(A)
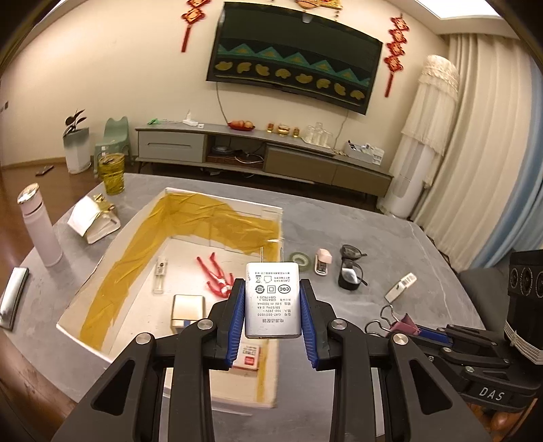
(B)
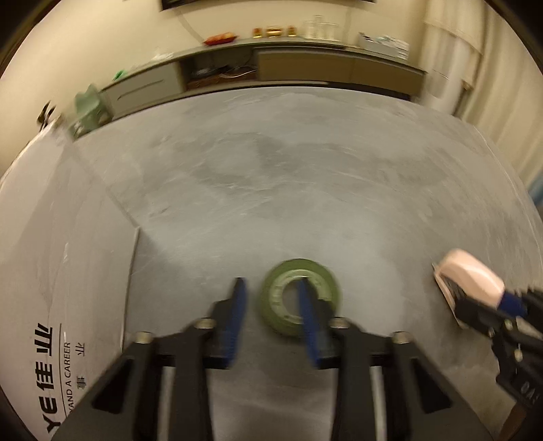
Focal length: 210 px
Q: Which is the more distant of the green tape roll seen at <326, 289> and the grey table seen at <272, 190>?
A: The grey table.
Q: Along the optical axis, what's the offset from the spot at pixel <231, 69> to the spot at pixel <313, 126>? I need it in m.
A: Approx. -0.86 m.
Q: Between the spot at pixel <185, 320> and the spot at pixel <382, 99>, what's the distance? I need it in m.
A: Approx. 0.44 m.
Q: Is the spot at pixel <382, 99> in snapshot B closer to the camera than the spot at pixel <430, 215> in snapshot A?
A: Yep.
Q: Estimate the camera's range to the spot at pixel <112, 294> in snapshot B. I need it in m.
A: Approx. 0.11 m.
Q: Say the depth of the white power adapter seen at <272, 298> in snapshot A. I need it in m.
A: Approx. 0.11 m.
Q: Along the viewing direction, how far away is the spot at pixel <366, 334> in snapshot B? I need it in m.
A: Approx. 0.07 m.
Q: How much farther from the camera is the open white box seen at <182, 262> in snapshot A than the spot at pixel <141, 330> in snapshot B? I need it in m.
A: 0.26 m.
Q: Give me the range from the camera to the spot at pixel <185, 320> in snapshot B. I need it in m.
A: Approx. 0.12 m.
